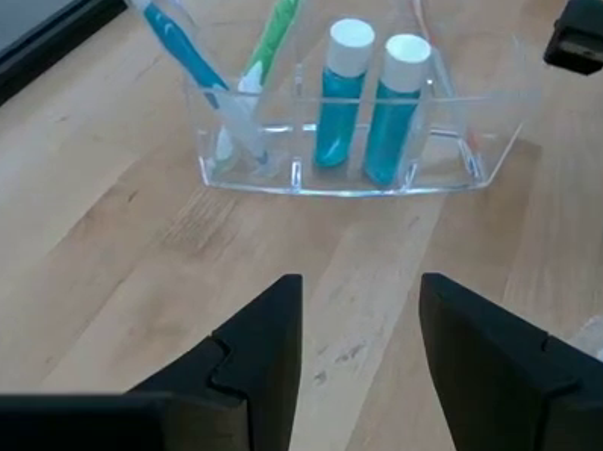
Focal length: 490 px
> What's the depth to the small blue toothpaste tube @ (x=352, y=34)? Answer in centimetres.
That's 25.2 centimetres.
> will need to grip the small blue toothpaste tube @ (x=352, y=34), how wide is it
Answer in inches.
About 0.8 inches, judging by the image.
